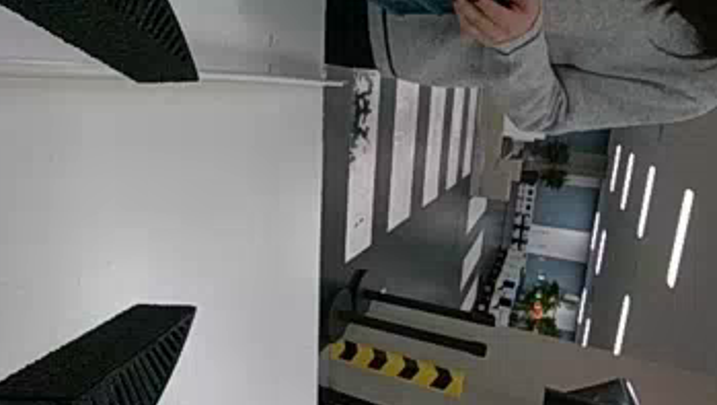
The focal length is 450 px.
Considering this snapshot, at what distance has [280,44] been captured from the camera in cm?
56.6

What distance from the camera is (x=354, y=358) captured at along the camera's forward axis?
2646mm

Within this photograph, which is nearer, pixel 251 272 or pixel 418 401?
pixel 251 272

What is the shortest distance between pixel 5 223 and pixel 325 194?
209.2cm

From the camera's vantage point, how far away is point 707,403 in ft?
7.784

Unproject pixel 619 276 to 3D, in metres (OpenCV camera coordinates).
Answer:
(5.160, 1.465, 8.852)

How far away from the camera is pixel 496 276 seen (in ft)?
35.228

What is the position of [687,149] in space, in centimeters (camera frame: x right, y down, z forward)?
(430.2, -70.2, 581.7)

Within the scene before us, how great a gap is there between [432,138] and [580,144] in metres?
11.643

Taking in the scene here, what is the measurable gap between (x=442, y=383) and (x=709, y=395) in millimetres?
1451

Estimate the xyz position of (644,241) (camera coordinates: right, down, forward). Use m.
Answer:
(4.708, 0.644, 7.365)

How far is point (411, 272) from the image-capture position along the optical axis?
4262mm

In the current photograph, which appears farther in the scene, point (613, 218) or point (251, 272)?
point (613, 218)

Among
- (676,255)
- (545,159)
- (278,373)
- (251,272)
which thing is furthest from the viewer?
(545,159)

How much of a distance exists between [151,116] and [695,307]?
590.9 centimetres

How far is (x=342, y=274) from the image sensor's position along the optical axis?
8.995 feet

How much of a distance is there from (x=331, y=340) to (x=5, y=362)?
8.095 ft

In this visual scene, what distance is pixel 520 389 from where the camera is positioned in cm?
242.6

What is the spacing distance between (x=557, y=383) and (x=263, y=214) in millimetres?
2483

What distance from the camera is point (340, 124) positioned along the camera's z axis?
2431 millimetres

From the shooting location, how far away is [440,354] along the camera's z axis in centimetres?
270.2

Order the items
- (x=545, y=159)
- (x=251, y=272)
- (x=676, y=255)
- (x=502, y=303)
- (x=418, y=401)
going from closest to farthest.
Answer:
(x=251, y=272) → (x=418, y=401) → (x=676, y=255) → (x=502, y=303) → (x=545, y=159)

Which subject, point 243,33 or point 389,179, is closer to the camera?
point 243,33
